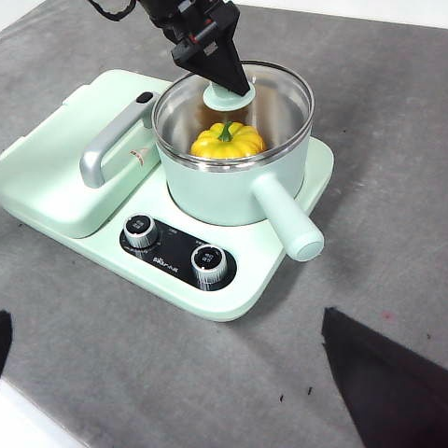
Side offset from my fingertips to the yellow pumpkin at [227, 141], in metres? Answer: right: 0.064
Forward distance along the approach axis, fingertips to the yellow pumpkin at [227, 141], in metres? Leave out the unit. Answer: 0.337
